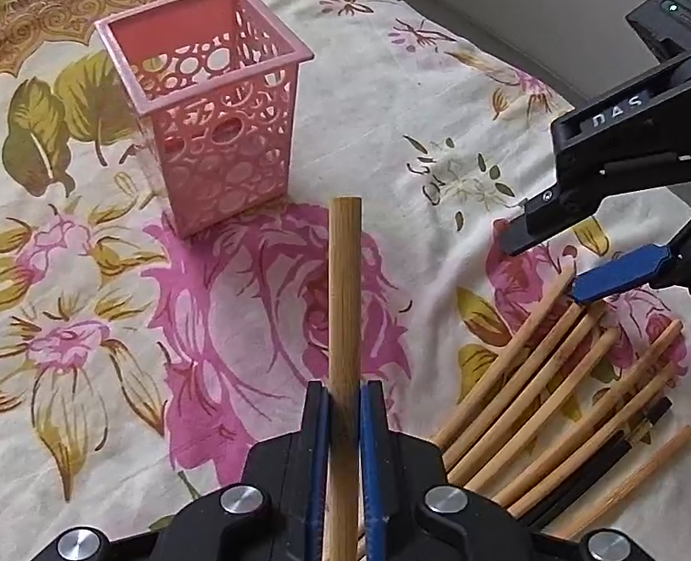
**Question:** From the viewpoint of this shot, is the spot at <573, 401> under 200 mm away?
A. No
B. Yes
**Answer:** A. No

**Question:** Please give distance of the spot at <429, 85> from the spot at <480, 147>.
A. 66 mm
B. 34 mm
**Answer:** A. 66 mm

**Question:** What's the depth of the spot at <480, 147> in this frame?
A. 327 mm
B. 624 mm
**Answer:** A. 327 mm

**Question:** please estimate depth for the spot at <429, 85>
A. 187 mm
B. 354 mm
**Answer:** B. 354 mm

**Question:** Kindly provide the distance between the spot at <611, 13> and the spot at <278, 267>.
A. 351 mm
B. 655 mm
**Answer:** B. 655 mm

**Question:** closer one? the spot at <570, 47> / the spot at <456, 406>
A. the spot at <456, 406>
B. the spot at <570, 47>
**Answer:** A. the spot at <456, 406>

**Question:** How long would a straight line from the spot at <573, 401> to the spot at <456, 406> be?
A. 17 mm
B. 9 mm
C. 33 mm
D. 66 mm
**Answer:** D. 66 mm

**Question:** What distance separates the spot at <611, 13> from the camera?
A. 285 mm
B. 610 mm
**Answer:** B. 610 mm

